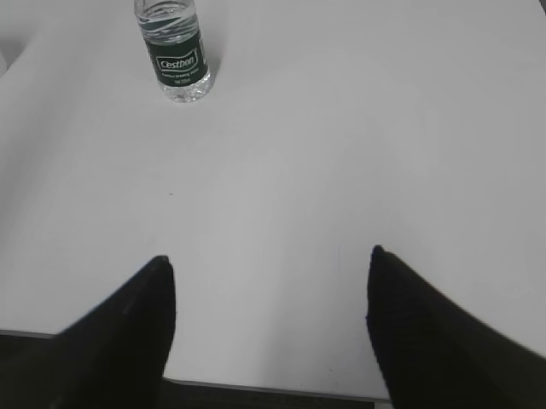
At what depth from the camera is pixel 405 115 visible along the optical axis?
0.46m

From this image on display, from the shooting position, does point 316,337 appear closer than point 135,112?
Yes

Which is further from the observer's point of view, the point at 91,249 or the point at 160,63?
the point at 160,63

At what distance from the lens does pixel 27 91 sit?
509 millimetres

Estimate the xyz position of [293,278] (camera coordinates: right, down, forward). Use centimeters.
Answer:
(1.6, 7.6, 35.6)

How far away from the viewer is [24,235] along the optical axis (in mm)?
390

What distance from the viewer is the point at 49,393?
0.06 m

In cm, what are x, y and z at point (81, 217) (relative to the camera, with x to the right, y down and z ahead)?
(-18.4, 2.7, 40.0)

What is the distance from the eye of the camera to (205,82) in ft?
1.58

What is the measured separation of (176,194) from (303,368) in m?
0.20

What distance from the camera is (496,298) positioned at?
339 mm

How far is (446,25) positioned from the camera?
0.56m

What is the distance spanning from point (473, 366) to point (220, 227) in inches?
13.01

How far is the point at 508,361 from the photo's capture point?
69mm

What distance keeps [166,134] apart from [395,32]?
324 mm

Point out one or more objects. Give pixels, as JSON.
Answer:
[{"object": "Yibao mineral water", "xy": [175, 50]}]

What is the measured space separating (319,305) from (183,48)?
0.29 m

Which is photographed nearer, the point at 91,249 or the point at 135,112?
the point at 91,249
